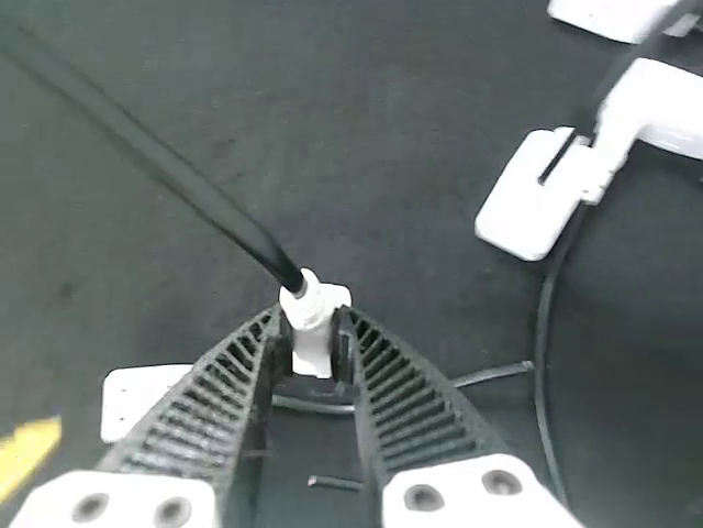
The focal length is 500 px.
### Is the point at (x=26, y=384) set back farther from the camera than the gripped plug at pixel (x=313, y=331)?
yes

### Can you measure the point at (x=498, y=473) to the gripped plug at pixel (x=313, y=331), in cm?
6.1 cm

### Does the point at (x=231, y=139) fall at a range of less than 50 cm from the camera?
yes

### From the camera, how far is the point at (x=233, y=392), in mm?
97 mm

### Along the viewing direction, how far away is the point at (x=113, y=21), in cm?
32.5 cm

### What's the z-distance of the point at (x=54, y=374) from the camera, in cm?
25.9 cm

